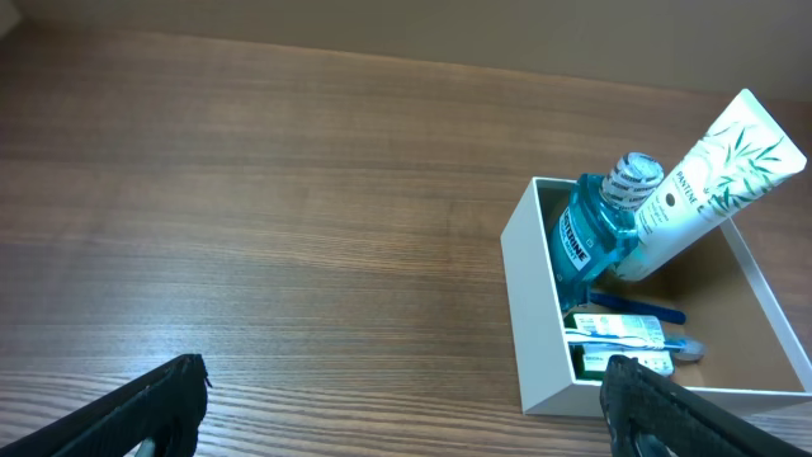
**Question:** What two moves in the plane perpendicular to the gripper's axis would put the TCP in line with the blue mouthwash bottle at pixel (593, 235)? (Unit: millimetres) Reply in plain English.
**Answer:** The sideways and vertical offset from the gripper's axis to the blue mouthwash bottle at pixel (593, 235) is 149 mm to the right and 76 mm down.

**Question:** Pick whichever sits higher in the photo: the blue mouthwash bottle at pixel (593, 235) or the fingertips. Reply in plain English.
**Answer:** The blue mouthwash bottle at pixel (593, 235) is higher in the photo.

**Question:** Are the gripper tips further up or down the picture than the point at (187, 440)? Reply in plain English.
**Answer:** In the picture, the gripper tips appear further up.

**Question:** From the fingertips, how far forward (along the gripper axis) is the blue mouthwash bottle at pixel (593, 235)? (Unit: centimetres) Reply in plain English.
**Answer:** The approach depth from the fingertips to the blue mouthwash bottle at pixel (593, 235) is about 22.1 cm.

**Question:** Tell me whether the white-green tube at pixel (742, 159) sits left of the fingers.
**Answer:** No.

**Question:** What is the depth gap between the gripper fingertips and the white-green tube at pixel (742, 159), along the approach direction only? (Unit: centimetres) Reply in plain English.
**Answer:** The fingertips would draw level with the white-green tube at pixel (742, 159) after a forward move of 21.2 cm.

